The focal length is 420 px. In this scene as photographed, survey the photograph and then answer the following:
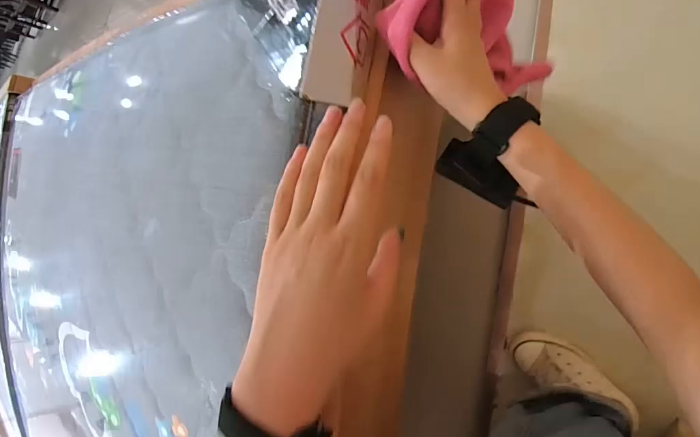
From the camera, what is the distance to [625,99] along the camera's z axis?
526 millimetres

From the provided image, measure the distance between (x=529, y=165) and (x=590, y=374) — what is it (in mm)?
407

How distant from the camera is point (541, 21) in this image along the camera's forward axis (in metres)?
0.62

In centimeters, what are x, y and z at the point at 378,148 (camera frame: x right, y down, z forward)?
(1.5, -3.8, 23.0)

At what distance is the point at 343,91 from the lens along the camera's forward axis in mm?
303

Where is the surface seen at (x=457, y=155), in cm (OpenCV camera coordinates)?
(8.3, -4.9, 32.0)

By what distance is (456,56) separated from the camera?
0.936ft

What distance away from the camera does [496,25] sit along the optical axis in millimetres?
354

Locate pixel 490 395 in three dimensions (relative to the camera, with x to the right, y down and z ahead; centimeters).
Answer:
(22.2, 30.3, 63.9)

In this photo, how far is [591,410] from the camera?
16.33 inches

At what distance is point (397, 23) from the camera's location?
0.29 metres

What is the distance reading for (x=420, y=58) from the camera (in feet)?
0.96

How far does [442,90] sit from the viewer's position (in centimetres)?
29.3
